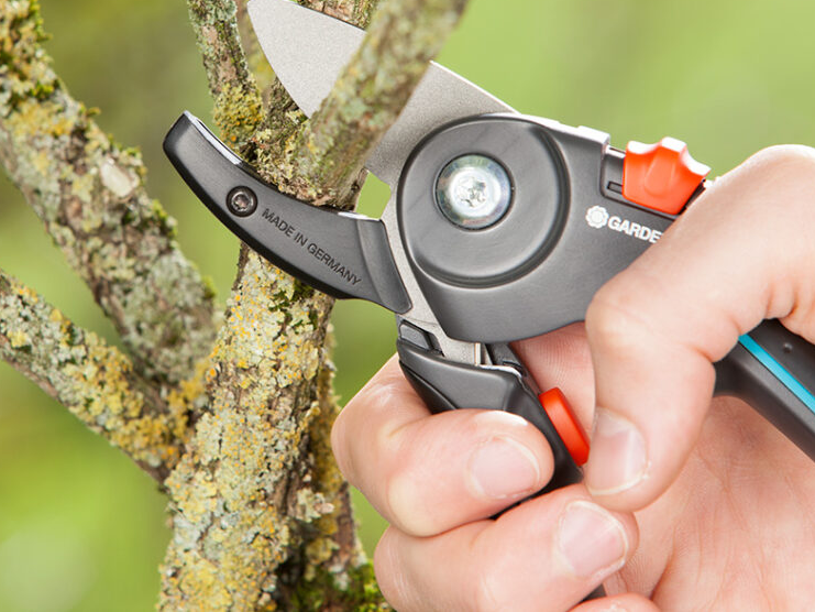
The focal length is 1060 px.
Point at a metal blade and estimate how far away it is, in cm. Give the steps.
Location: (326, 58)
Edges: (246, 7), (513, 110)
Apparent size = sqrt((513 - 246)**2 + (110 - 7)**2) = 286 px
Physical size ~ 5.9 cm
Distance = focal length * physical size / apparent size = 1060 * 5.9 / 286 = 21.9 cm
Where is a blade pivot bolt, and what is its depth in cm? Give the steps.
Location: (474, 192)
Edges: (434, 188), (510, 194)
Apparent size = sqrt((510 - 434)**2 + (194 - 188)**2) = 76 px
Physical size ~ 1.6 cm
Distance = focal length * physical size / apparent size = 1060 * 1.6 / 76 = 22.3 cm
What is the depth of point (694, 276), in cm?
20.3
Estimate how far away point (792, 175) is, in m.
0.210
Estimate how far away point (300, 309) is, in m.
0.228
